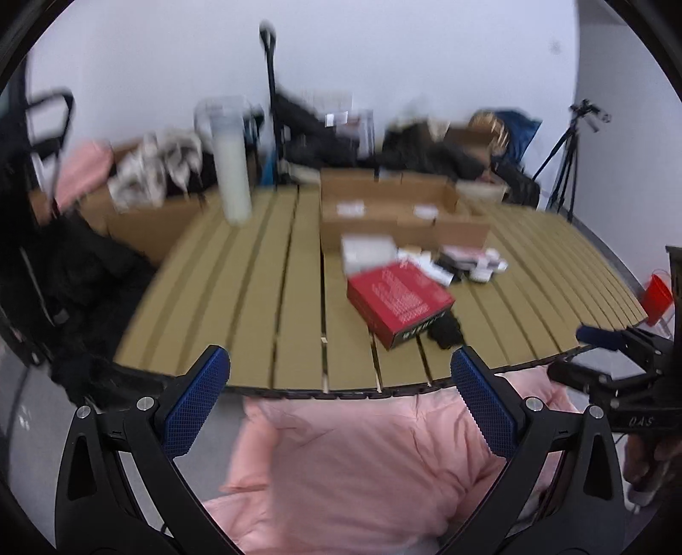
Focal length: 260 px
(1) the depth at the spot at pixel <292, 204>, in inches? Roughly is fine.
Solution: The depth is 23 in.
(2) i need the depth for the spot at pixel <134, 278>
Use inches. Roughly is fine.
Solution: About 22 in from the camera.
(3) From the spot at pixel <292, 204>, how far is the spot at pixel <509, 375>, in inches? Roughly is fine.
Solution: 21 in
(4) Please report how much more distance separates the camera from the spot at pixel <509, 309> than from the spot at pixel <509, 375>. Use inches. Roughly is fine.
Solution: Estimated 5 in.
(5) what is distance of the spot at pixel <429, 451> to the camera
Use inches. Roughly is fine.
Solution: I'd say 8 in.
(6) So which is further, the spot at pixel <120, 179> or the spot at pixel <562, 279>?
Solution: The spot at pixel <120, 179> is farther.
